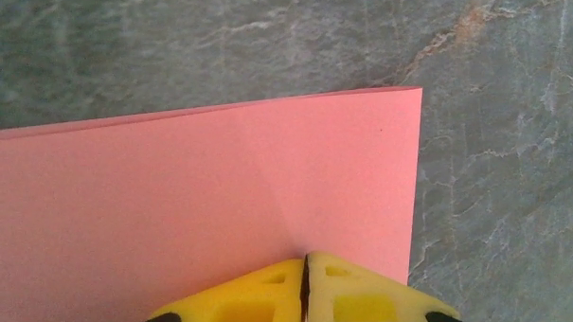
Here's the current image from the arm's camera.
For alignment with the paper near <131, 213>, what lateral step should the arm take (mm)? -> Left: 31 mm.
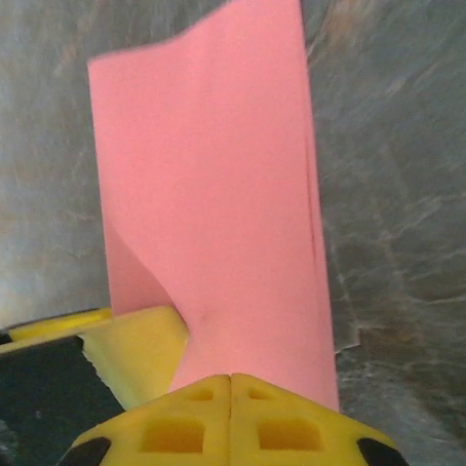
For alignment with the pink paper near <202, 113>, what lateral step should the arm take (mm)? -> Left: 10 mm.
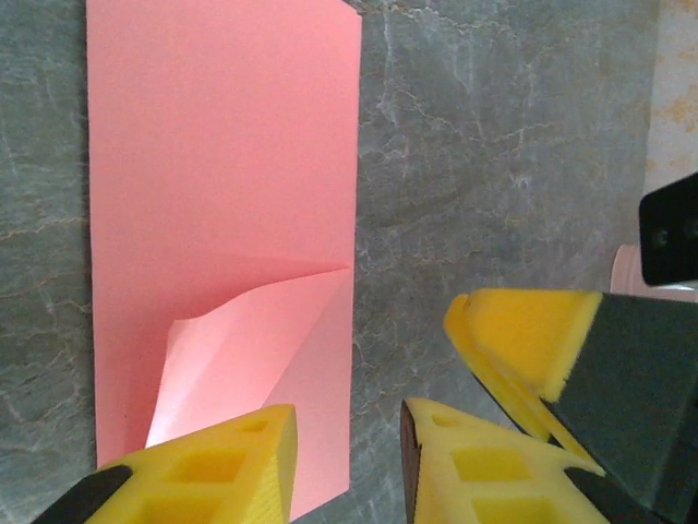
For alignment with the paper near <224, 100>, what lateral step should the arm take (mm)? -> Left: 39 mm.
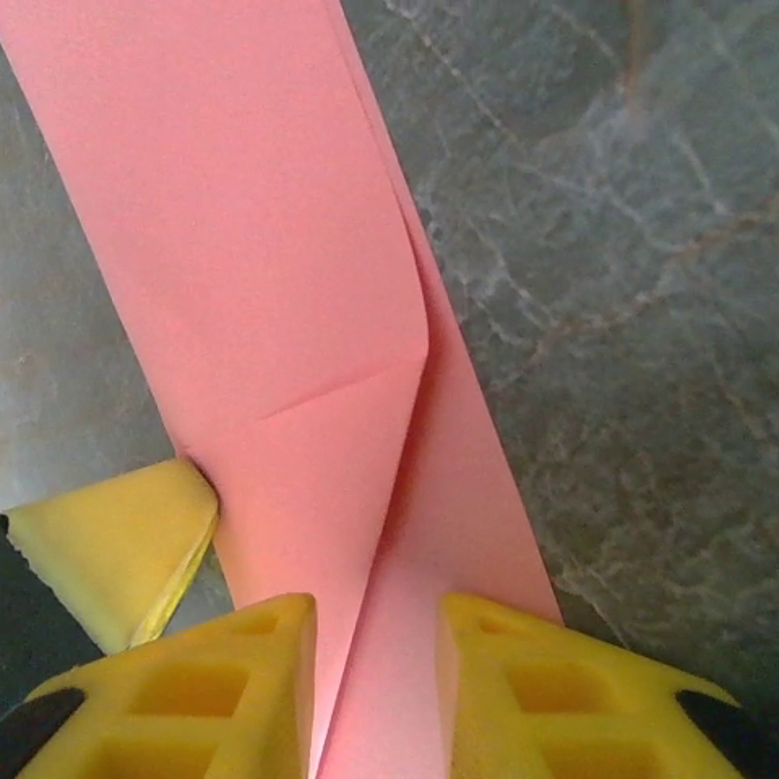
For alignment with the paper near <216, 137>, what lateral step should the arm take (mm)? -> Left: 26 mm.
